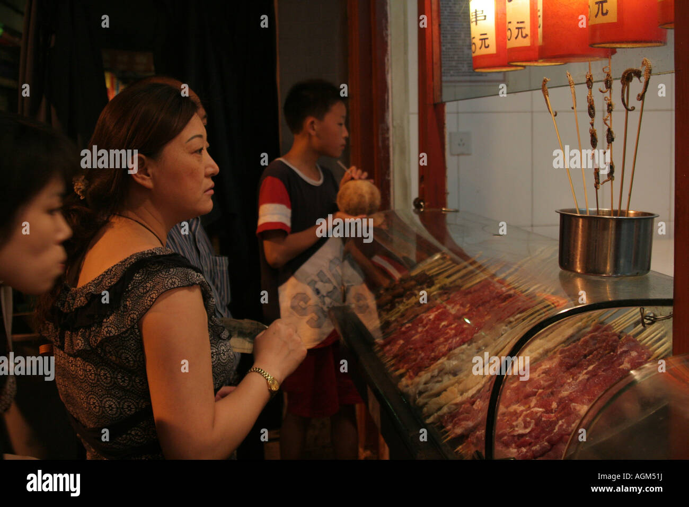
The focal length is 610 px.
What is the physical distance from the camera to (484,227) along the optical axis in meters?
2.32

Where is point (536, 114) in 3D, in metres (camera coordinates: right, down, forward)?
(1.09, -0.79, 3.46)

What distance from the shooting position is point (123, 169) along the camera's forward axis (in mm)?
1174

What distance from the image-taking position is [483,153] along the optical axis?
3457mm

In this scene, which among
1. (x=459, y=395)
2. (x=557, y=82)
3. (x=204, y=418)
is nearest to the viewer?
(x=204, y=418)

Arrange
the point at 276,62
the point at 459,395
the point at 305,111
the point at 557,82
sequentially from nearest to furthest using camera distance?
1. the point at 459,395
2. the point at 557,82
3. the point at 305,111
4. the point at 276,62

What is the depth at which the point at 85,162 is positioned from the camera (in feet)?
3.79

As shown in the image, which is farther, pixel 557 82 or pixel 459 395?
pixel 557 82

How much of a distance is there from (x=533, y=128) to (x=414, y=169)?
759 mm

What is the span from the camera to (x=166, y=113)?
3.88 ft

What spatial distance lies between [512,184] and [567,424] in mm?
2482

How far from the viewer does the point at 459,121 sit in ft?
11.2

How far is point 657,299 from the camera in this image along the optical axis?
1102 millimetres

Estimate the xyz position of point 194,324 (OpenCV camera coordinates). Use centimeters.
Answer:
(-26, 12, 106)

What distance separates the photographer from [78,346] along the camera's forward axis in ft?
3.73

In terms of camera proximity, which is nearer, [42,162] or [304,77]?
[42,162]

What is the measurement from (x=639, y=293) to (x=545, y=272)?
0.35 m

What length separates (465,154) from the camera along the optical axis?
11.3ft

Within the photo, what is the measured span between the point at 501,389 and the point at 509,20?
1.02m

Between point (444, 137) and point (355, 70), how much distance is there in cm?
63

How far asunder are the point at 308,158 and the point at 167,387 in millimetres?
1596

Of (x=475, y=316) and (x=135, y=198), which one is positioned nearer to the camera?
(x=135, y=198)

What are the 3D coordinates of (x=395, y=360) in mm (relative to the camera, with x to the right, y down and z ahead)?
(153, 324, 1834)
